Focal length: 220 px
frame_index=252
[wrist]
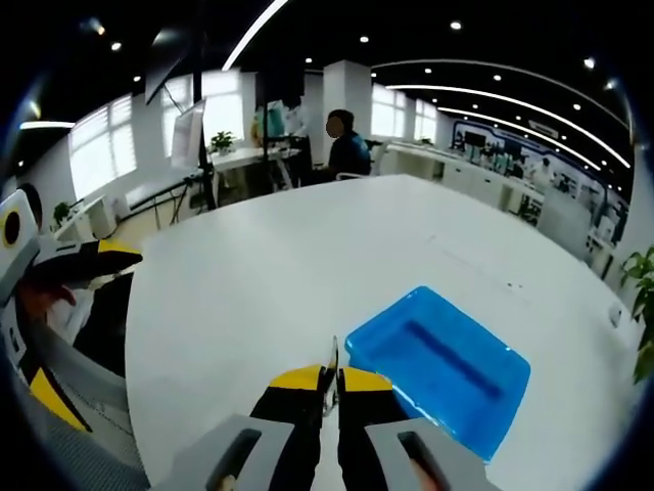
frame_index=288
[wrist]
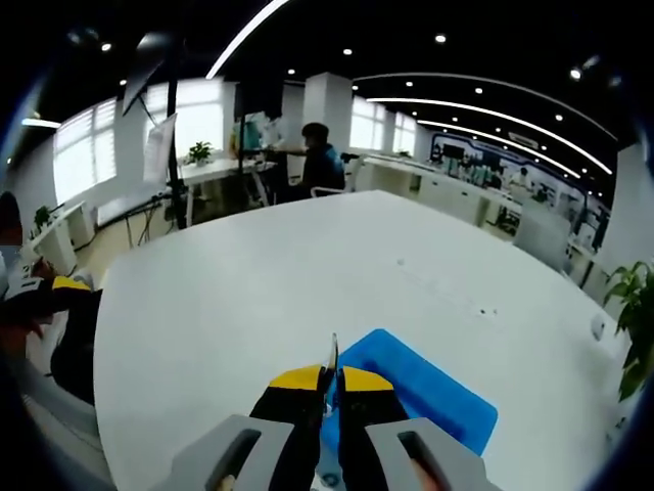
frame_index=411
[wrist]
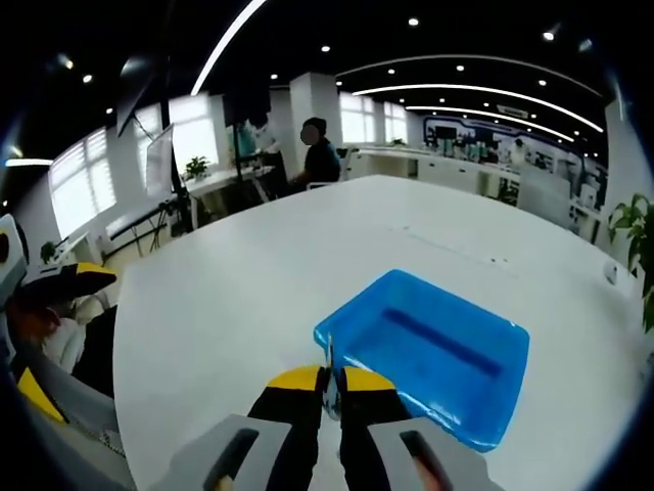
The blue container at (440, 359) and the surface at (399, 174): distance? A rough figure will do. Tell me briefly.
The distance is about 3.52m.

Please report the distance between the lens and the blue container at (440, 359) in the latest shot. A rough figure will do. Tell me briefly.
About 0.18m.

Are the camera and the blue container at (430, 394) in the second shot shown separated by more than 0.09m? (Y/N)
Y

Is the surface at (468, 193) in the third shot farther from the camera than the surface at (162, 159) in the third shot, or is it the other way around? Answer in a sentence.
My answer is the surface at (468, 193) in the third shot.

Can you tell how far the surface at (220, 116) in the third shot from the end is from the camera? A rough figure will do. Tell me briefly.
Roughly 3.00m from the viewpoint.

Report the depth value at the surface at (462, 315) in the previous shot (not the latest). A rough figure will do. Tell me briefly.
Roughly 0.31m.

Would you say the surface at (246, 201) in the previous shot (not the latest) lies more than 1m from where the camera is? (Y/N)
Y

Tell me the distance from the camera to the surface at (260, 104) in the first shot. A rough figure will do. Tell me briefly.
It's 1.31m away.

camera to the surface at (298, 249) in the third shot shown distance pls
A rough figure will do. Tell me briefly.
Maybe 0.40m.

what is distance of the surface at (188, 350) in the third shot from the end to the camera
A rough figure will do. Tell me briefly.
The depth is 0.20m.

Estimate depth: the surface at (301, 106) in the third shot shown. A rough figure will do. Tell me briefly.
3.02m, roughly.

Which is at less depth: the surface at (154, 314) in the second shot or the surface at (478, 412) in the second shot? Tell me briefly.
Looks like the surface at (478, 412) in the second shot.

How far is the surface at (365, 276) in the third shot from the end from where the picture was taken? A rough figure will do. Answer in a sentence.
The surface at (365, 276) in the third shot from the end sits about 0.33m away.

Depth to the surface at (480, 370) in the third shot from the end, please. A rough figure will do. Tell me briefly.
That's 0.17m.

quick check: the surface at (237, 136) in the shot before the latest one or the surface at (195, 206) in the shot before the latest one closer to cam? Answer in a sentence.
That would be the surface at (237, 136) in the shot before the latest one.

